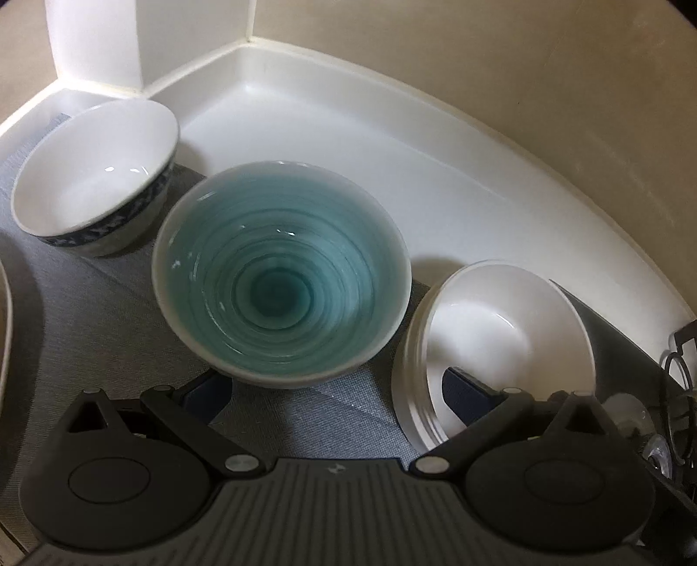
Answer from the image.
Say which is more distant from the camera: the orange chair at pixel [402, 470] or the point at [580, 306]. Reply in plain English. No orange chair in view, so I can't say.
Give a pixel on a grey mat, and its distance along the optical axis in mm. [87, 314], 152 mm
